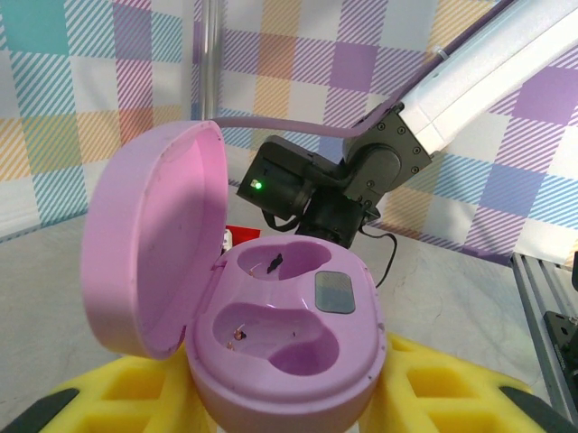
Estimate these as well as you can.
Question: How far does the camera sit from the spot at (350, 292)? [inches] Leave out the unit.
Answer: 3.1

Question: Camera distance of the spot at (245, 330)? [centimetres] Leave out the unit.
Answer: 7.1

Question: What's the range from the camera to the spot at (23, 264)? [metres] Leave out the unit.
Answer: 0.465

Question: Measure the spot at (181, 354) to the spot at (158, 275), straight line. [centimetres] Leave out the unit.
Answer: 1.7

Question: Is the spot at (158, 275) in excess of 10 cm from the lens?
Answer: no

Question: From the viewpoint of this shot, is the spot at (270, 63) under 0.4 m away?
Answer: no

